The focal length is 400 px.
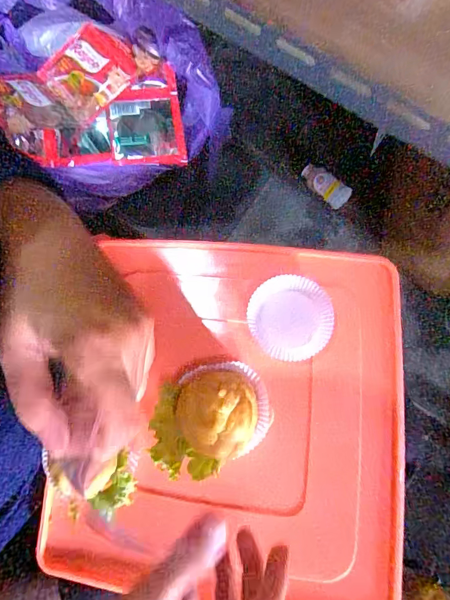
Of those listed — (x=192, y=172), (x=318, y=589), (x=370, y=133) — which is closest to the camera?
(x=318, y=589)

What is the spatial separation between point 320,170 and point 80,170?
0.31m

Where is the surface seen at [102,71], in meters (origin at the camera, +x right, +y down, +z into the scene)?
(-0.127, -0.237, 0.389)

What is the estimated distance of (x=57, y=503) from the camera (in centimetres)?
36.2

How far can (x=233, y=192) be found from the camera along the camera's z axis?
556mm

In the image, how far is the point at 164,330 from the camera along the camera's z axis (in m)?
0.38

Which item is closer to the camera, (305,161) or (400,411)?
(400,411)

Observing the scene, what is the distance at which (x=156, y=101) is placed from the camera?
16.11 inches

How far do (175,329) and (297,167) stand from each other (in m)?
0.29

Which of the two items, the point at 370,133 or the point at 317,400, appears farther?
the point at 370,133

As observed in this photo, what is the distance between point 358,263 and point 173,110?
0.837ft

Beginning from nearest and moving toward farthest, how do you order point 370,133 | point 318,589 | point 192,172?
point 318,589 < point 370,133 < point 192,172

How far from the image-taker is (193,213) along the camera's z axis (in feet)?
1.85

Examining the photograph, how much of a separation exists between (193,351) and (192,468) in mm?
102

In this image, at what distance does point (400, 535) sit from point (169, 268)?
290mm

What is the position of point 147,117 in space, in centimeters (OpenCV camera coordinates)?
(-8.3, -19.7, 41.1)

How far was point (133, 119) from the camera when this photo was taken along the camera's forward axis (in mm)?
409

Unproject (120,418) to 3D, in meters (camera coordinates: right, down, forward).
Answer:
(-0.047, 0.053, 0.185)

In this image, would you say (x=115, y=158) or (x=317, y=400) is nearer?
(x=317, y=400)

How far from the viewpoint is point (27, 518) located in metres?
0.38

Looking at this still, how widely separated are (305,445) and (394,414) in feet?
0.26

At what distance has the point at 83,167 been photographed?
42.4 centimetres

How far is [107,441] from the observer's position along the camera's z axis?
7.26 inches
